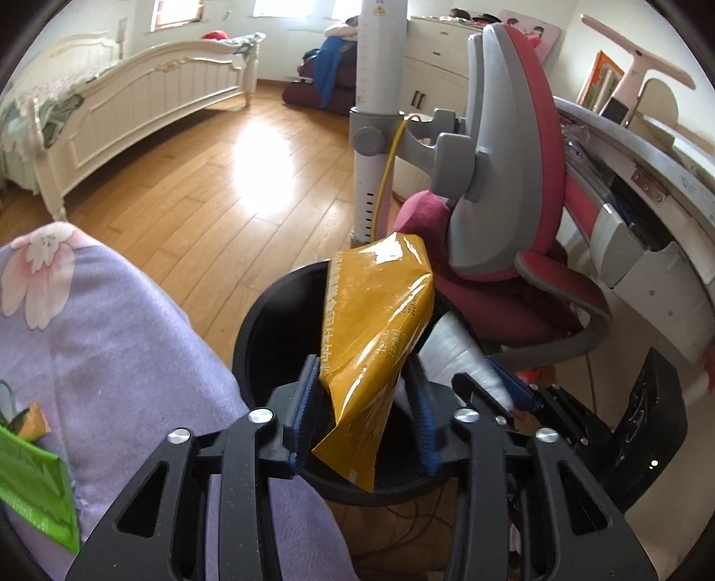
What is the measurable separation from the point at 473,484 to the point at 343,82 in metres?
2.482

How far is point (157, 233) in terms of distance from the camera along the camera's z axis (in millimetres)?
823

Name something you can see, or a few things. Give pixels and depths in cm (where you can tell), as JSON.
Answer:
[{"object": "purple flowered bedcover", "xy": [102, 339]}, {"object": "white pillar fan", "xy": [374, 134], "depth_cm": 35.9}, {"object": "desk", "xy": [647, 178]}, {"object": "black round bin", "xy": [263, 322], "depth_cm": 26.8}, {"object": "yellow snack wrapper", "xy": [374, 330], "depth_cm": 10.0}, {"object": "green wrapper", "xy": [31, 487]}]

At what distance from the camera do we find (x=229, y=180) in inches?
43.44

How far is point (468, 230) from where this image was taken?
384 mm

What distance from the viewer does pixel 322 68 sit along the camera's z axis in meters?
1.601

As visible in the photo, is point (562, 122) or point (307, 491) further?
point (562, 122)

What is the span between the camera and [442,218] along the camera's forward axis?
44.7 centimetres

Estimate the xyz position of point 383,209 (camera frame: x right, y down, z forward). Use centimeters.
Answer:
(4.7, -16.9, 50.9)

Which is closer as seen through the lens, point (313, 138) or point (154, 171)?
point (154, 171)

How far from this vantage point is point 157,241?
0.806 m

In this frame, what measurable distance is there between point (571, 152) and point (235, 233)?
98.9cm

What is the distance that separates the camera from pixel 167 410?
3.86 inches

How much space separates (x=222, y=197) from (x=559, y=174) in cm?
117.2

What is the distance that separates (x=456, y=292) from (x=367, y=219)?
233 millimetres

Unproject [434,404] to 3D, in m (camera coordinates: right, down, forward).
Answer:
(0.024, 0.033, 0.080)

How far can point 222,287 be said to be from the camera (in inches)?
30.46

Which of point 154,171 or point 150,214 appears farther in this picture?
point 154,171
